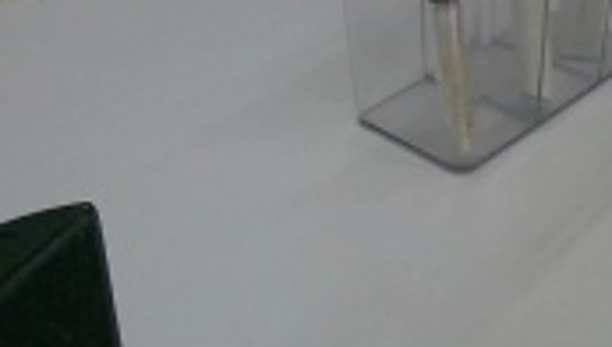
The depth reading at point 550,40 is 27.2 cm.
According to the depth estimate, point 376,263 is 24.2 cm from the camera.
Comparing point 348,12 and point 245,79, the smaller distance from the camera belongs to point 348,12.
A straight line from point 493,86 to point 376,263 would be 7.4 cm long.
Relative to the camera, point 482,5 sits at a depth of 24.2 cm.
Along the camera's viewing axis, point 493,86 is 26.1 cm out.
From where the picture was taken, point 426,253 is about 24.3 cm away.
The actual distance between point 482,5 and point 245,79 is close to 13.5 cm.
